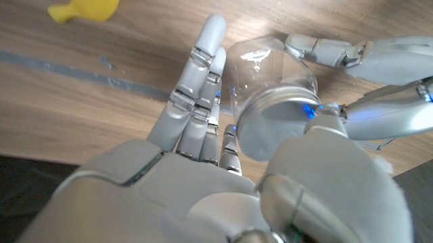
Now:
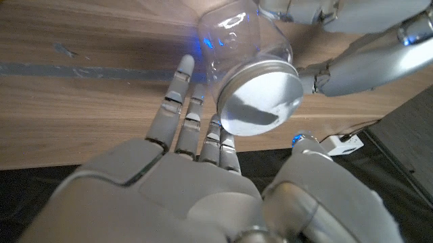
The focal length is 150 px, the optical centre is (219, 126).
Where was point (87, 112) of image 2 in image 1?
[105, 117]
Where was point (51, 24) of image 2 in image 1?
[103, 41]
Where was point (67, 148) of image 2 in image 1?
[74, 147]
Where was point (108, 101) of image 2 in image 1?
[128, 111]
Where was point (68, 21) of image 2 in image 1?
[118, 41]
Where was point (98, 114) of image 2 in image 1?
[114, 120]
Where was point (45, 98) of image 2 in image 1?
[73, 98]
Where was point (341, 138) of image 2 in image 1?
hidden
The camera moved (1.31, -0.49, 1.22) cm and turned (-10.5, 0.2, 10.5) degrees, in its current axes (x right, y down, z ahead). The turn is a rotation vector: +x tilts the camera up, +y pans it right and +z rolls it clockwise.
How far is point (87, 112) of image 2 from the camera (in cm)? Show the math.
In image 1: (105, 117)
Lens distortion: small
Corrected for the turn = (105, 117) rotated by (10.5, -0.2, -10.5) degrees = (100, 111)
Disparity in x = 100 - 87 = 13 px
Pixels from centre = 100 - 219 = -119 px
Depth = (focal length × move right - pixels from centre × move ahead) / disparity = (150 × 1.31 - (-119) × 1.22) / 13 = (196.5 - (-145.18)) / 13 = 341.68 / 13 = 26.3 cm
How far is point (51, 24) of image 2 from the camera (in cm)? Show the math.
In image 1: (103, 41)
Lens distortion: small, but non-square pixels can throw off triangulation
Depth ≈ 16.9 cm
